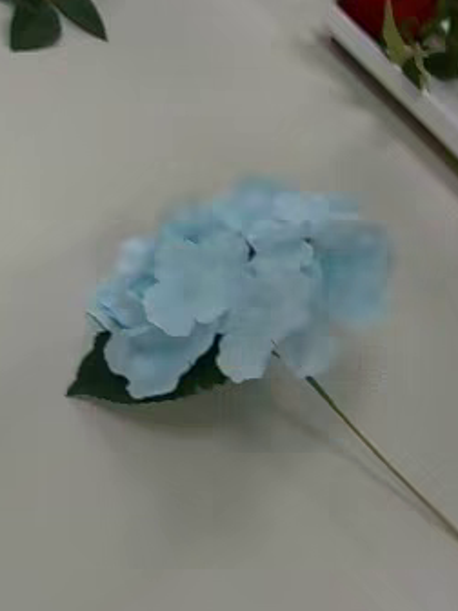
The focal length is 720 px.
camera range to the spot at pixel x=155, y=173:
0.516 m
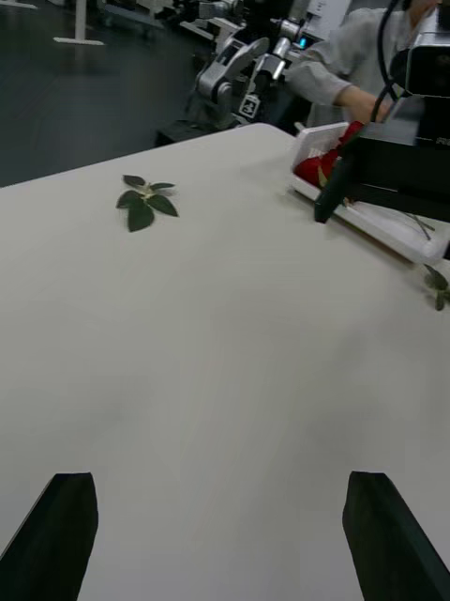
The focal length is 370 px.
camera range to the spot at pixel x=357, y=419:
0.406 m
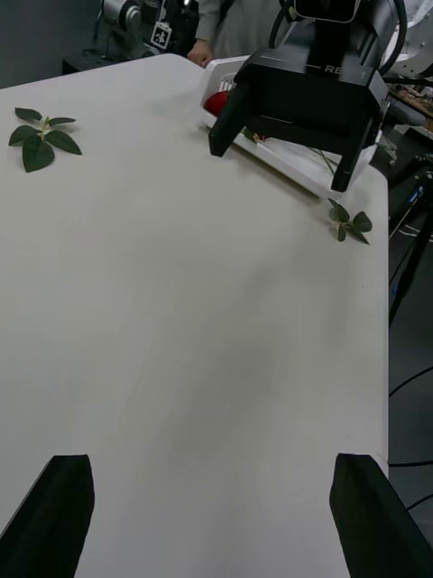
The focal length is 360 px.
camera range to the spot at pixel x=328, y=563:
0.295 m
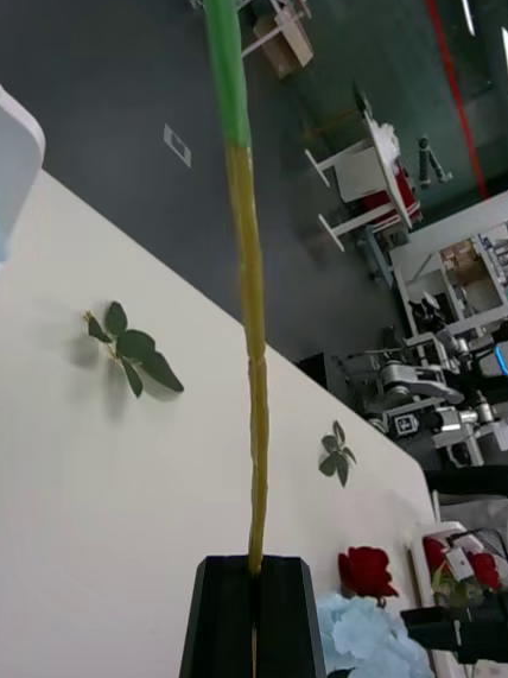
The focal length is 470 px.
camera range to the spot at pixel x=284, y=321:
2.982 m
